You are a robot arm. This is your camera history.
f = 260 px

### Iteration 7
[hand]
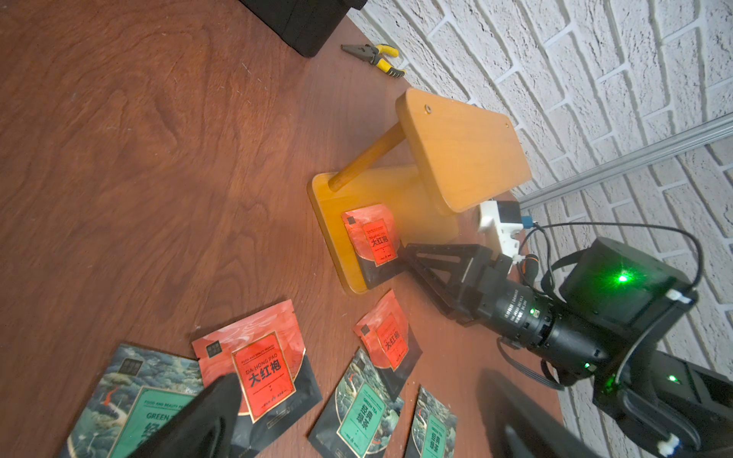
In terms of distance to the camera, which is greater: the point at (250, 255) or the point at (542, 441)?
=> the point at (250, 255)

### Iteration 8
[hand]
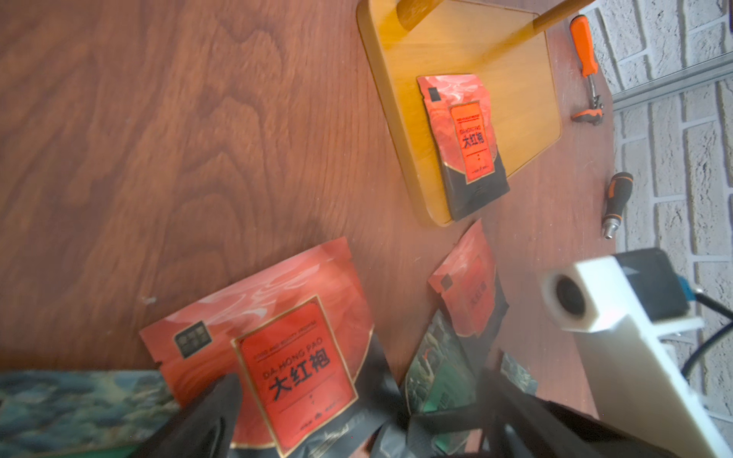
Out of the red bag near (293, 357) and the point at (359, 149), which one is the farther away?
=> the point at (359, 149)
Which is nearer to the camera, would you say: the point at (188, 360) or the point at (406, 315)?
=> the point at (188, 360)
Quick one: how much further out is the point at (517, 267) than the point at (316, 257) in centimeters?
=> 13.6 centimeters
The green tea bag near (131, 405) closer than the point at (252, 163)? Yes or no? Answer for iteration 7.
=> yes

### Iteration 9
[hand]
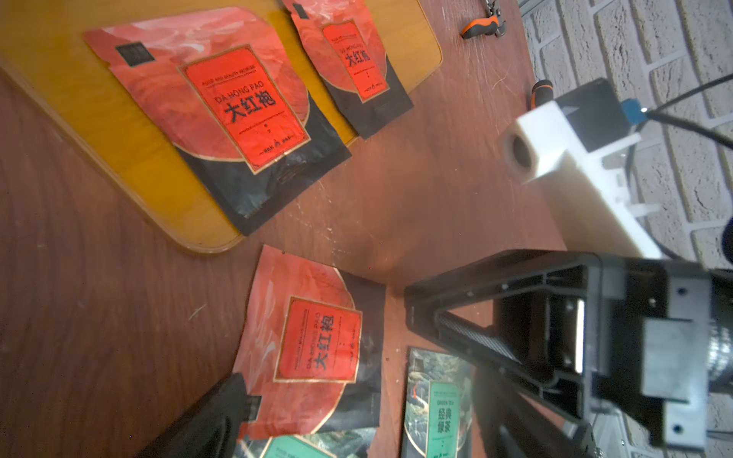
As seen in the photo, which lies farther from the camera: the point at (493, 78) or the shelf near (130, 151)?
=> the point at (493, 78)
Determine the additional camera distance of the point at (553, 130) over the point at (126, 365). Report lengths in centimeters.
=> 4.4 centimeters
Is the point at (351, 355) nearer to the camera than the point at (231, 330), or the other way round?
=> the point at (231, 330)
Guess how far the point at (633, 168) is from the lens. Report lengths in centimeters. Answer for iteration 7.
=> 66.5 centimeters
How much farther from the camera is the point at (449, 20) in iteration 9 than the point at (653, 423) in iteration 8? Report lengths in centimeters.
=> 21.2 centimeters
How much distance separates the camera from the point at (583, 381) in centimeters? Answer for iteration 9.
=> 11.0 centimeters
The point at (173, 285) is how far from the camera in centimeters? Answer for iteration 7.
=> 18.8 centimeters
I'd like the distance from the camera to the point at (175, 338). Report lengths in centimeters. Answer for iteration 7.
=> 18.0 centimeters
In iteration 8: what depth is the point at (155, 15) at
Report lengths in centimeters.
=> 9.2 centimeters
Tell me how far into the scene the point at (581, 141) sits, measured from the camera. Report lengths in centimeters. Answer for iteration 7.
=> 65.1 centimeters
